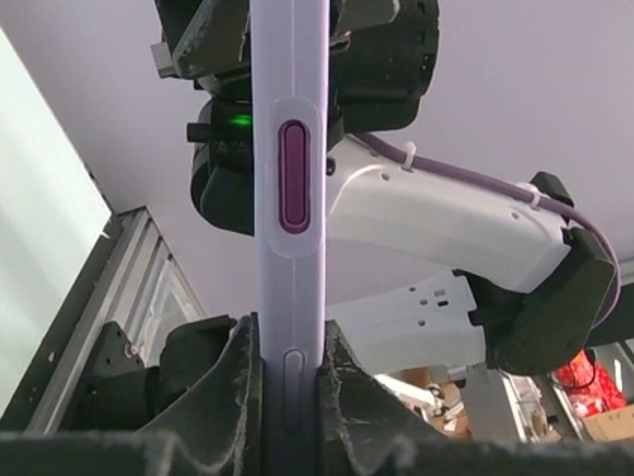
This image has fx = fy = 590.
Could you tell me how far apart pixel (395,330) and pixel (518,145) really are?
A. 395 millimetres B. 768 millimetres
A

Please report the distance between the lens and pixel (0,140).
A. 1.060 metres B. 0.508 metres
B

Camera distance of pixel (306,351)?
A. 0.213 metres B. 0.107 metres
B

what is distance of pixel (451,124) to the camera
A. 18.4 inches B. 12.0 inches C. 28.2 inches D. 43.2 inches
C

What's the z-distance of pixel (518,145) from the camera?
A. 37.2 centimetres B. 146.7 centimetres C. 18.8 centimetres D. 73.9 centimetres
D

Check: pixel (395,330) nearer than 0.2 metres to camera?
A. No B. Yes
A

